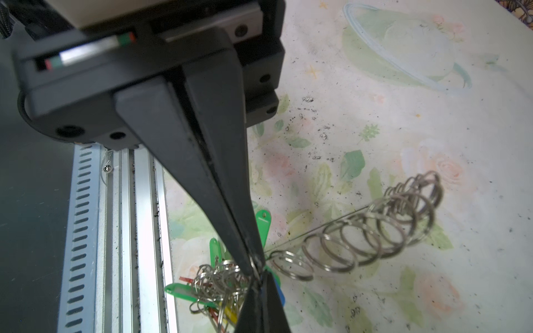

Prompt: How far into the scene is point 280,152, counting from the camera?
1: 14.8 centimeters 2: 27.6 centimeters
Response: 2

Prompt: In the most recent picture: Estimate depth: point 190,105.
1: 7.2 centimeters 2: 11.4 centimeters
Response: 1

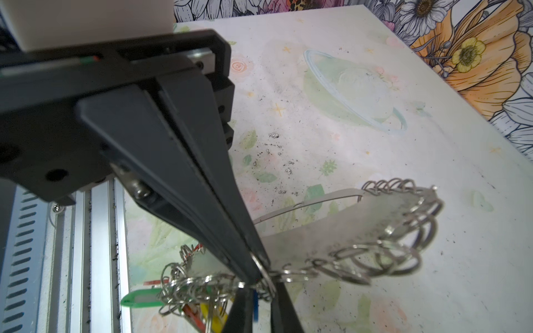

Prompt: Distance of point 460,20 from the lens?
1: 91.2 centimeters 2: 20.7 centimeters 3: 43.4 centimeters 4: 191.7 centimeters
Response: 3

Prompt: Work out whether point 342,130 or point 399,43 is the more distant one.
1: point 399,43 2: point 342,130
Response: 1

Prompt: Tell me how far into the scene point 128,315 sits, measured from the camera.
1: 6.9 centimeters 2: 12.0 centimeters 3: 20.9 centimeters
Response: 3

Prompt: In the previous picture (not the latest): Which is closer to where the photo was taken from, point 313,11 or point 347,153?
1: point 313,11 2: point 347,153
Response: 2

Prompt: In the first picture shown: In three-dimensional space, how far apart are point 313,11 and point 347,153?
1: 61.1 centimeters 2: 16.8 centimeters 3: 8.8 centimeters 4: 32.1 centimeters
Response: 4

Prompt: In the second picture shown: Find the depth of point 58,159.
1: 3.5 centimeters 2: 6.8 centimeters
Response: 2

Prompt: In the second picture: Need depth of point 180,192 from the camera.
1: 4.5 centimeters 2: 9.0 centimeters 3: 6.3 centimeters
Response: 3

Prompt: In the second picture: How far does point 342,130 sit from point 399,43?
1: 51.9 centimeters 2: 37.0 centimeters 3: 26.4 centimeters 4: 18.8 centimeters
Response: 2

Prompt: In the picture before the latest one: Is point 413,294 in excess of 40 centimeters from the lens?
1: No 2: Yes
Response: 1

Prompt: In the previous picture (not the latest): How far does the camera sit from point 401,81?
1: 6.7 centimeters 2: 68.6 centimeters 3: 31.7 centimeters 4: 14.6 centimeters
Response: 3

